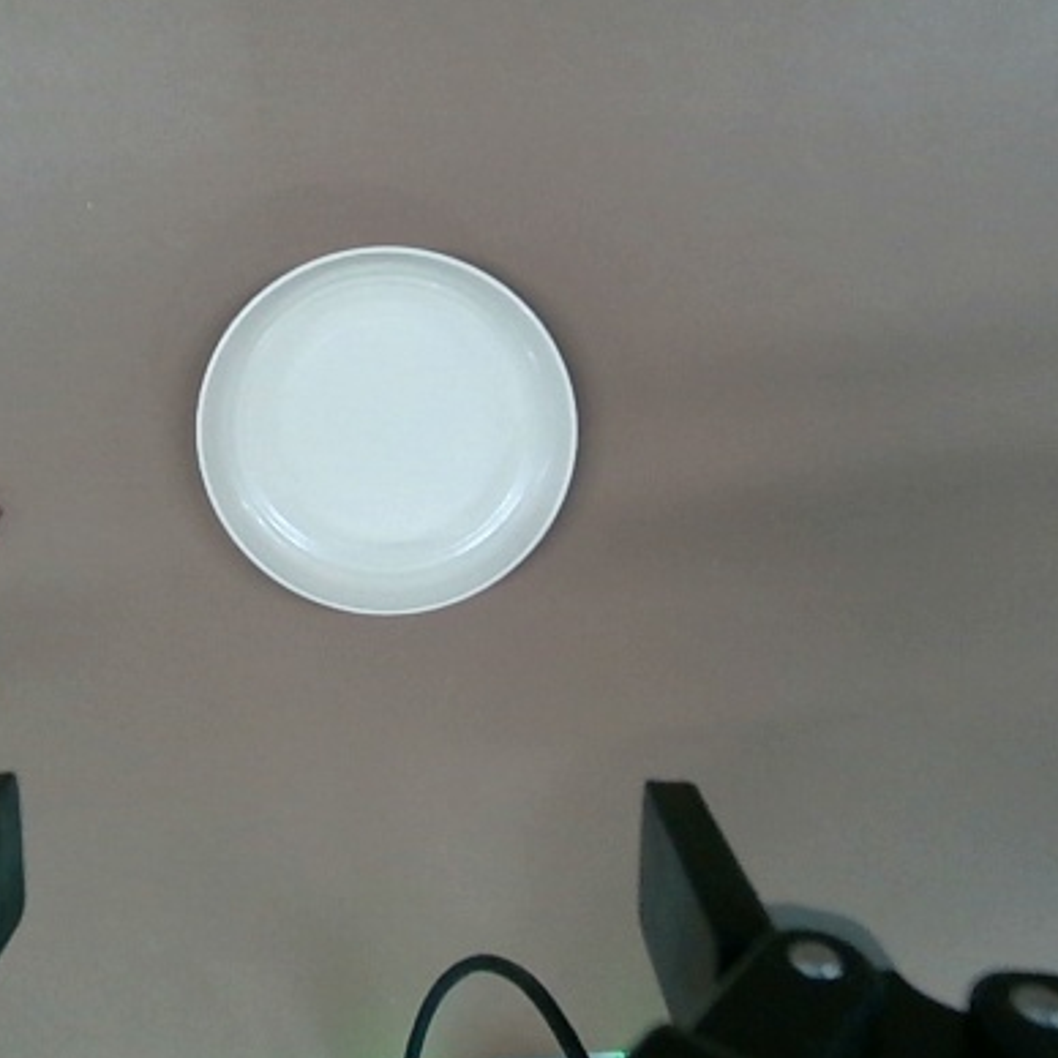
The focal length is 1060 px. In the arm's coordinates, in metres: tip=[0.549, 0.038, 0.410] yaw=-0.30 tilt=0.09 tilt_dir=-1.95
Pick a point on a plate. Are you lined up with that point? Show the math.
Plate: pixel (388, 424)
Where the gripper would land: (387, 375)
Gap right in the image: about 0.000 m
Gap up in the image: about -0.027 m
Image right, in the arm's axes = (cos(yaw), sin(yaw)) = (cos(-0.30), sin(-0.30)) = (0.955, -0.296)
Image up, in the arm's axes = (-sin(yaw), cos(yaw)) = (0.296, 0.955)
Move = gap right * image right + gap up * image up = 0.000 * (0.955, -0.296) + (-0.027) * (0.296, 0.955) = (-0.008, -0.026) m
New position = tip + move = (0.549, 0.038) + (-0.008, -0.026) = (0.541, 0.012) m
Distance to move = sqrt((-0.008)^2 + (-0.026)^2) = 0.027 m
Lined up (within 0.02 m)? 0.027 >= 0.02, so no
